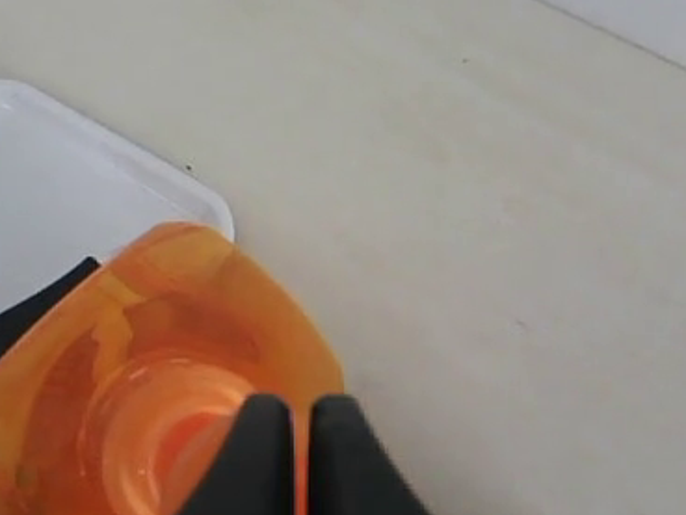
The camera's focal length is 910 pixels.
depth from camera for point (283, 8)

19.0 inches

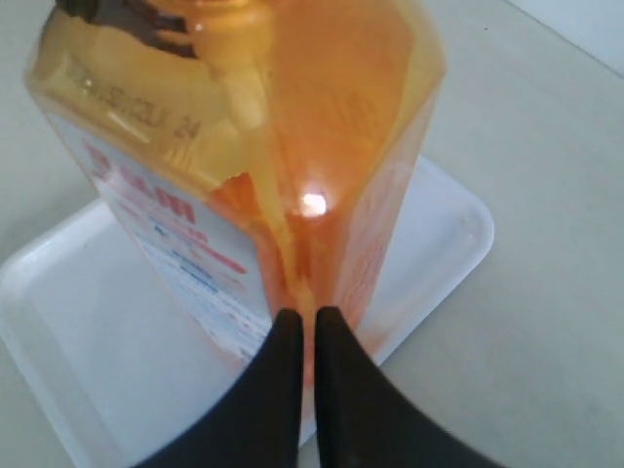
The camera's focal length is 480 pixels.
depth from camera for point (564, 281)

11.0 inches

